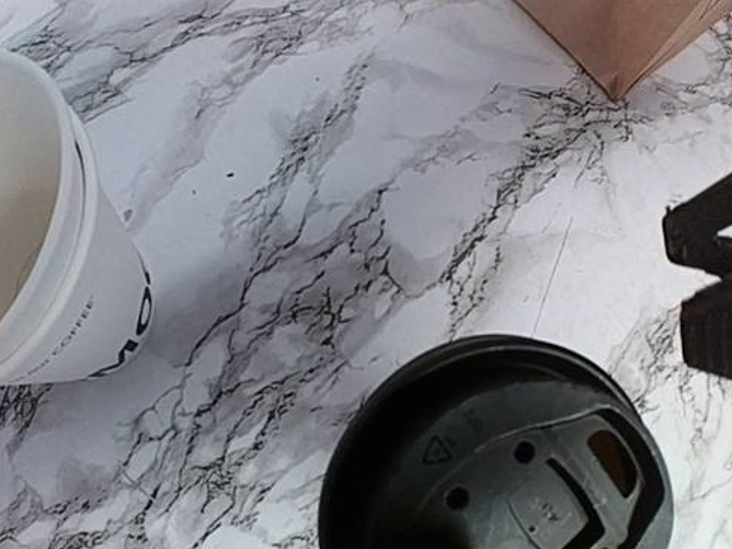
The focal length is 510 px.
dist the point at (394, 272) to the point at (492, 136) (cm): 9.5
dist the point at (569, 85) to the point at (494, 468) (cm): 26.3
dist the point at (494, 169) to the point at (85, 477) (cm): 24.7
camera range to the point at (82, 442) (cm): 19.4
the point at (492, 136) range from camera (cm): 26.1
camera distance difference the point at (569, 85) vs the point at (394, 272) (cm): 4.7
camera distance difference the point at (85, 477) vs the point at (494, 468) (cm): 9.9
